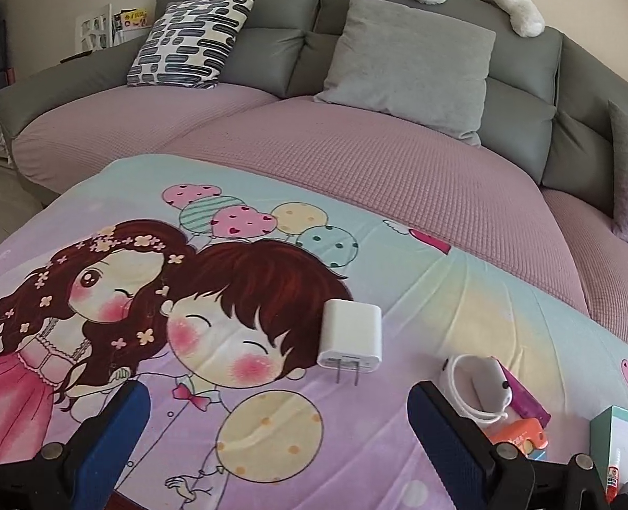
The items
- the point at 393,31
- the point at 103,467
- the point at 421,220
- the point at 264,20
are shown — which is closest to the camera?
the point at 103,467

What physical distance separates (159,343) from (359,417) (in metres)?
0.149

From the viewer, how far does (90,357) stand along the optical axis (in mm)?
181

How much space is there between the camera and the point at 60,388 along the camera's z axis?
15.7 centimetres

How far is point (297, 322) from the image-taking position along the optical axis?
0.765 ft

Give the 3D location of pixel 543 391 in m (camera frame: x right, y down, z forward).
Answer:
(0.206, 0.108, 0.208)

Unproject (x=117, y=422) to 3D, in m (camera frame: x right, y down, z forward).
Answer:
(-0.057, 0.048, 0.072)

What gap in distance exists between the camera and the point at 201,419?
0.171 m

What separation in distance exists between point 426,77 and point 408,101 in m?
0.081

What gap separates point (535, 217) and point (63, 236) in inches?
27.20

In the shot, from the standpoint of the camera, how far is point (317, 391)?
0.645ft

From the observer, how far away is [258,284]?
0.827ft

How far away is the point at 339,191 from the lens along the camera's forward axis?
41.1 centimetres

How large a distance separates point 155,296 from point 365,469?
0.197 metres

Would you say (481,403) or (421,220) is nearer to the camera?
(481,403)

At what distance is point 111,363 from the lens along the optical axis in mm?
183

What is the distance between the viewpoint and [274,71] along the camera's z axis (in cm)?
88.2

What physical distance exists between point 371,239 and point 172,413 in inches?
9.43

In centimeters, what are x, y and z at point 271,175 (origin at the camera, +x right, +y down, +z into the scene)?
(-5.5, -10.7, 42.2)

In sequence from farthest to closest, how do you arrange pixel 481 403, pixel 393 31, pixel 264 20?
pixel 264 20 → pixel 393 31 → pixel 481 403

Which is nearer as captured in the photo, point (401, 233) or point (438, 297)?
point (438, 297)

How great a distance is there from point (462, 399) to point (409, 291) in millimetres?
105

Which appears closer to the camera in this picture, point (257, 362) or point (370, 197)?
point (257, 362)
